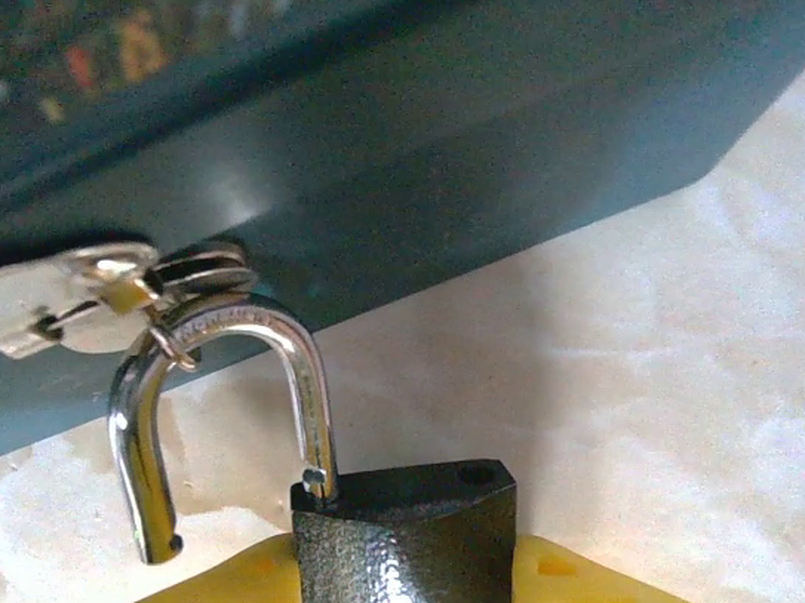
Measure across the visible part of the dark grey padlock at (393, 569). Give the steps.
Physical size ≈ 3.0 cm
Endpoints: (302, 580), (512, 556)
Apparent size = sqrt((512 - 302)^2 + (580 - 556)^2) = 211 px
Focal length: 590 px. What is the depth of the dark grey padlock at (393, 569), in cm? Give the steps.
Distance from the camera = focal length * physical size / apparent size = 590 * 3.0 / 211 = 8.4 cm
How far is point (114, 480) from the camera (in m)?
0.110
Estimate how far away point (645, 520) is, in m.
0.094
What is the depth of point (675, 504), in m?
0.094
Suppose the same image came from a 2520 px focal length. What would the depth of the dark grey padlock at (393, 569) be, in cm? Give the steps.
Distance from the camera = focal length * physical size / apparent size = 2520 * 3.0 / 211 = 35.8 cm
